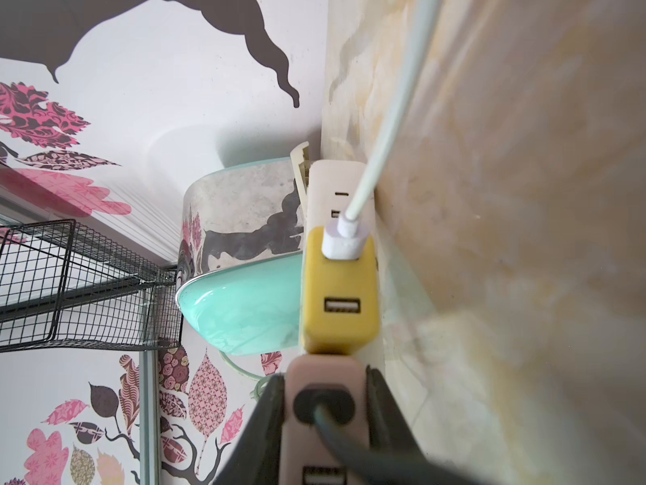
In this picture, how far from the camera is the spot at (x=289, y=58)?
27.6cm
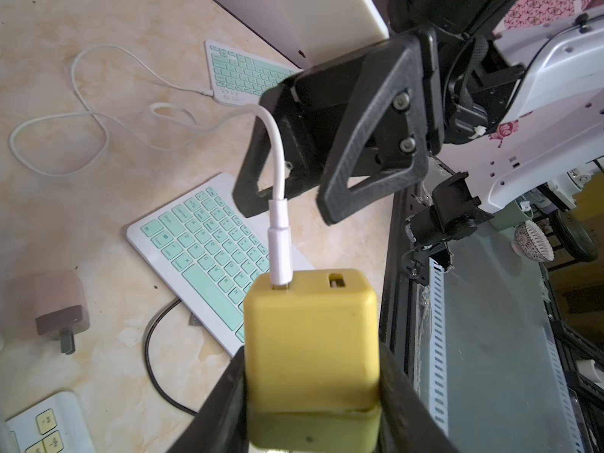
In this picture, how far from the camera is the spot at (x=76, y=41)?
35.6cm
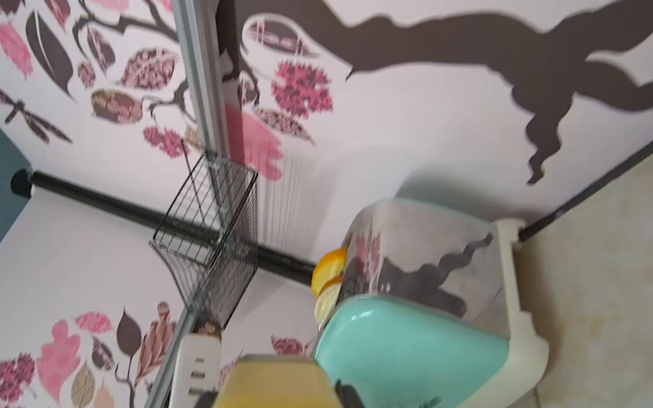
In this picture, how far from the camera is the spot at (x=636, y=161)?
38.6cm
